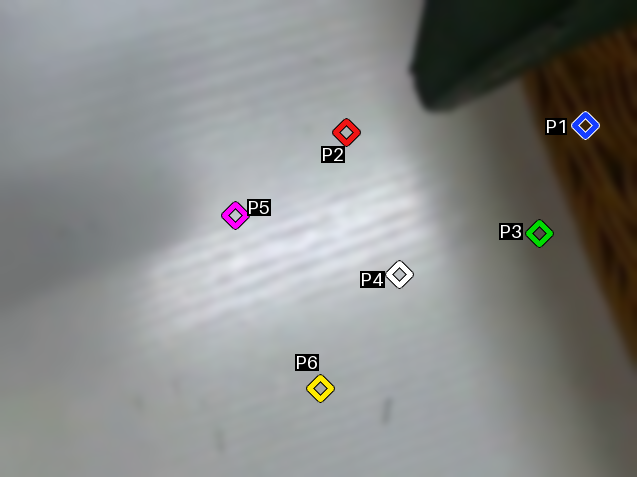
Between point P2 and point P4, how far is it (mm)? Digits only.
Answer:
42
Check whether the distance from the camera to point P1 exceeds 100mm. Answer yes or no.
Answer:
Yes
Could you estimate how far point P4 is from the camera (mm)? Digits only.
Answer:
245
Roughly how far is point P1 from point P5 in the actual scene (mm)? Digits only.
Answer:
100
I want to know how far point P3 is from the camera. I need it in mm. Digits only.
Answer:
263
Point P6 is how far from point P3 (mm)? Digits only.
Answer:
81
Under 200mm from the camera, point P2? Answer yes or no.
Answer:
No
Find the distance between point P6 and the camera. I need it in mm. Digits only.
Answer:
232
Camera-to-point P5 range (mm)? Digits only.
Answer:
230
